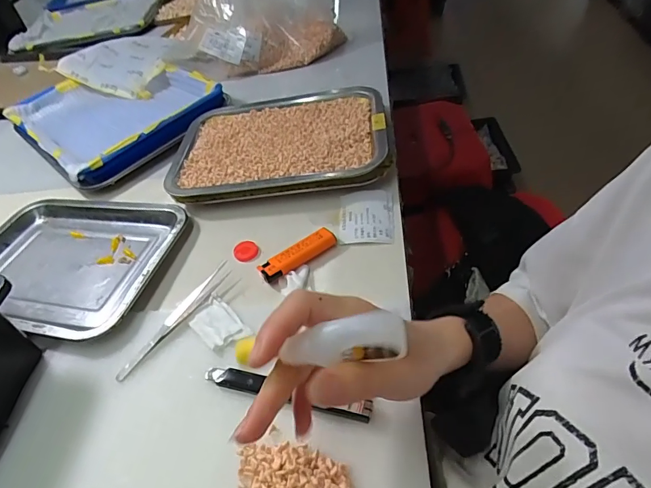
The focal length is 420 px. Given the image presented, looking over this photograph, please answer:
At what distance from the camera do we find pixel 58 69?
0.730 m

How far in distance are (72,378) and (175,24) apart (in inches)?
33.45

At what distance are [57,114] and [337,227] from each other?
1.835 ft

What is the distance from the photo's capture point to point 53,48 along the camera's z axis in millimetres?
902

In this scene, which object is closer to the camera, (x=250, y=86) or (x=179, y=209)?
(x=179, y=209)

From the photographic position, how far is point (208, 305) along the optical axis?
382 mm

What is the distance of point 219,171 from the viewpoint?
49.0 centimetres

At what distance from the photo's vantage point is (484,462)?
0.289m

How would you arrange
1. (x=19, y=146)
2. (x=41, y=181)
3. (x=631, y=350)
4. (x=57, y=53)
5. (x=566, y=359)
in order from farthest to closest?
(x=57, y=53) → (x=19, y=146) → (x=41, y=181) → (x=566, y=359) → (x=631, y=350)

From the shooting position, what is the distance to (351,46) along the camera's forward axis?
73.2 centimetres

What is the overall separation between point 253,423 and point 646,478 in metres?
0.168

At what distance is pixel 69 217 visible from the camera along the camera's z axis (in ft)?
1.688

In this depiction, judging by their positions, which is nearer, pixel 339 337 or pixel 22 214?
pixel 339 337

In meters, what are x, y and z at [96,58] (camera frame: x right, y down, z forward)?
(-0.413, -0.335, 0.732)

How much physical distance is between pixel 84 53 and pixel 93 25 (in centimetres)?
38.6

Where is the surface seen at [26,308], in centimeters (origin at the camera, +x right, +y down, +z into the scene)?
(-30.6, 6.6, 41.2)

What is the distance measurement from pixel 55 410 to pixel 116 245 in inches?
7.35

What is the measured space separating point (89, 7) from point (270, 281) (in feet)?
3.489

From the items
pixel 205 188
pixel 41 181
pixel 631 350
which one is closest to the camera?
pixel 631 350

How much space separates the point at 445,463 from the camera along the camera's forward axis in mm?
291

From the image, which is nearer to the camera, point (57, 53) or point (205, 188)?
point (205, 188)

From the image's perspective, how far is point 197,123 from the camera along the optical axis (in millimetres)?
578

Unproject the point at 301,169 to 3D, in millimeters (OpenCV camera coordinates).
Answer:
(-28, -82, 464)
